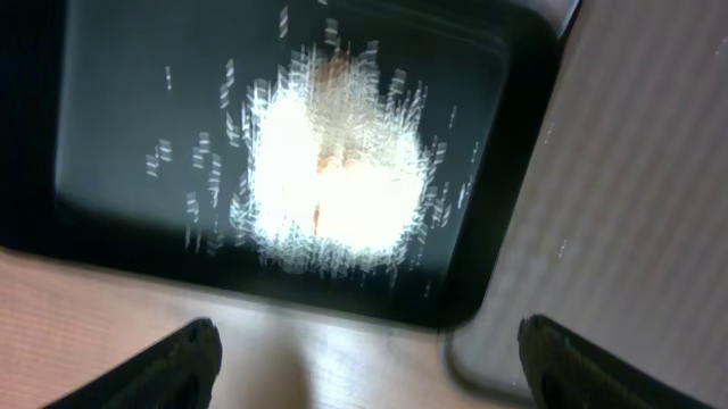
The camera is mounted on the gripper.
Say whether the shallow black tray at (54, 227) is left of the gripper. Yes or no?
Yes

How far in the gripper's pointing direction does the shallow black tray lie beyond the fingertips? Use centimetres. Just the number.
11.4

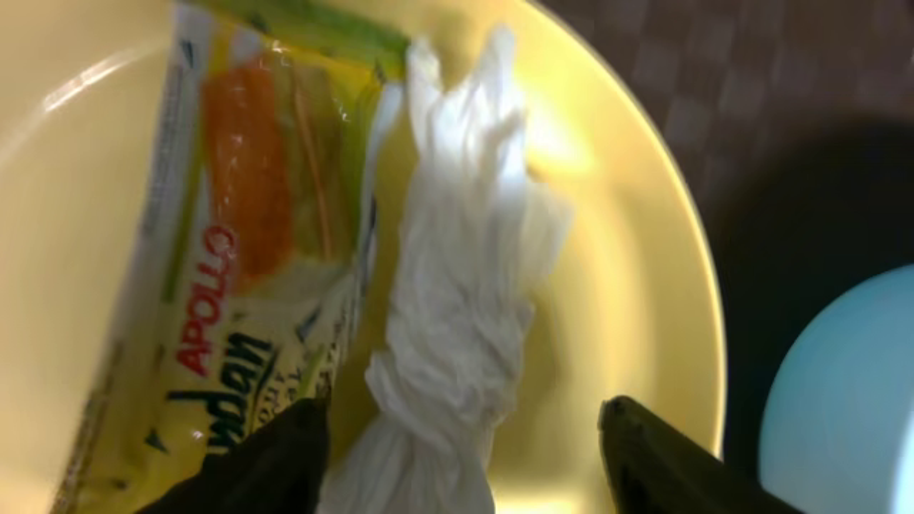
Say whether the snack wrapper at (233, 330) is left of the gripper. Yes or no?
Yes

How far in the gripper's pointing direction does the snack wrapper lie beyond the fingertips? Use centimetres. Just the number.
1.3

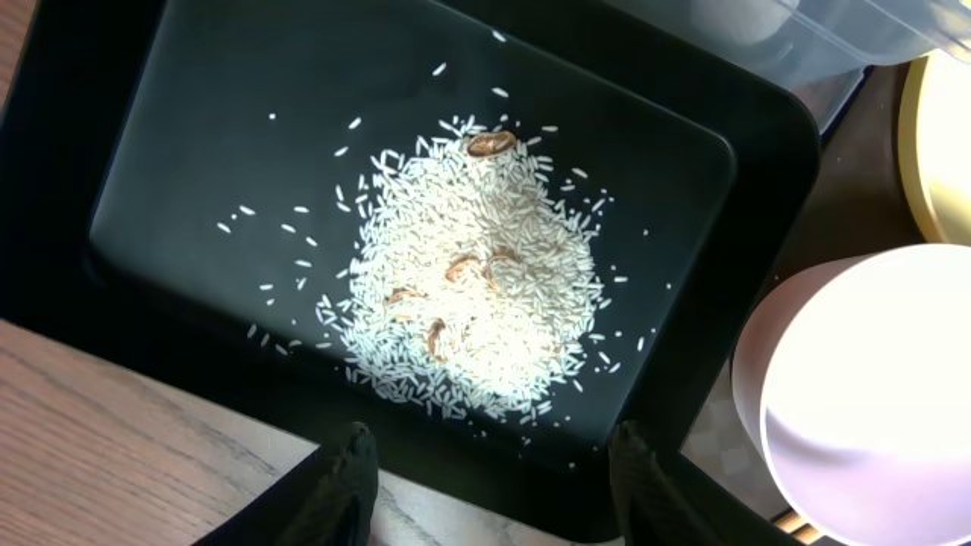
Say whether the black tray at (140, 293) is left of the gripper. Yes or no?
Yes

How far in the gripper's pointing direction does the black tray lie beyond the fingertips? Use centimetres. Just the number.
11.8

